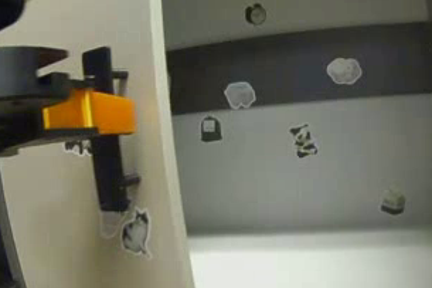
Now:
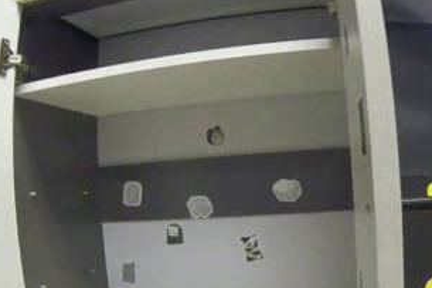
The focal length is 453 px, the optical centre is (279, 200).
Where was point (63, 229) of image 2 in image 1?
hidden
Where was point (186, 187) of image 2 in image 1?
[221, 75]
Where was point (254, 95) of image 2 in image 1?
out of view
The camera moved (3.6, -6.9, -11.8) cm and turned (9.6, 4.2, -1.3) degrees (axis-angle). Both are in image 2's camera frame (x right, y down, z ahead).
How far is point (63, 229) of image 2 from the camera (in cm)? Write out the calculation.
Match in image 1: hidden, so can't triangulate
Depth by eye ≈ 66.0 cm
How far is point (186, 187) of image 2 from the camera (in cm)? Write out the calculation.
Match in image 1: (221, 75)
Lens distortion: too large to triangulate
Depth by eye ≈ 75.3 cm
